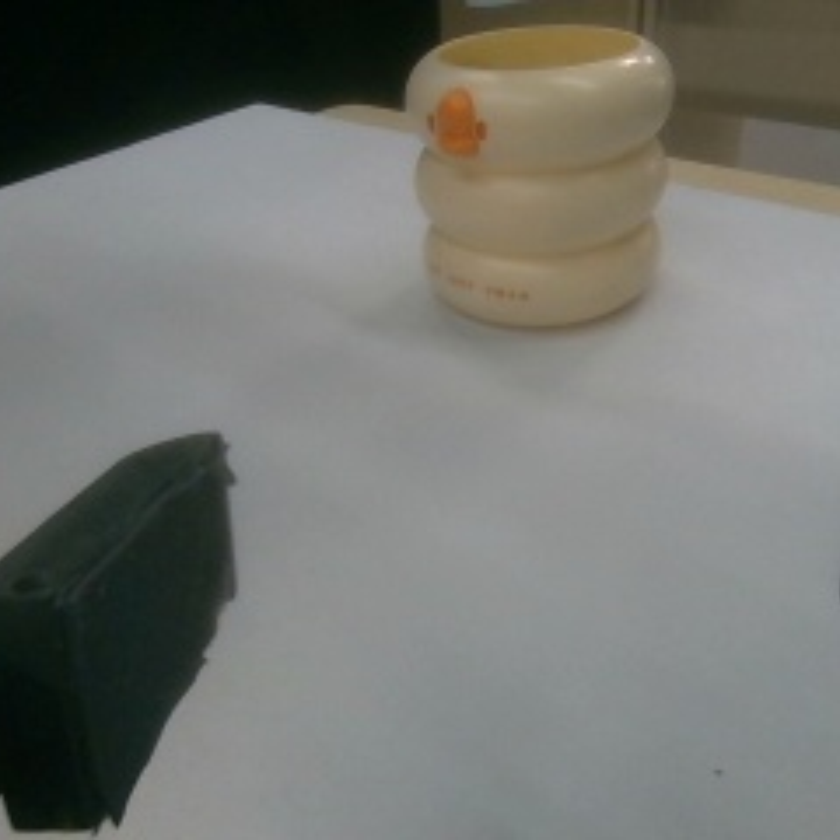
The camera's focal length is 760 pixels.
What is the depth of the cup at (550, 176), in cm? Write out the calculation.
Real span ≈ 9.6 cm
Edges: (418, 176), (666, 176)
Span in the image = 666 - 418 = 248 px
Distance from the camera = focal length * real span / span in the image = 760 * 9.6 / 248 = 29.4 cm
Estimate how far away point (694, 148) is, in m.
1.72
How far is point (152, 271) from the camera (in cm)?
38.1
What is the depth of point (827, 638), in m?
0.19
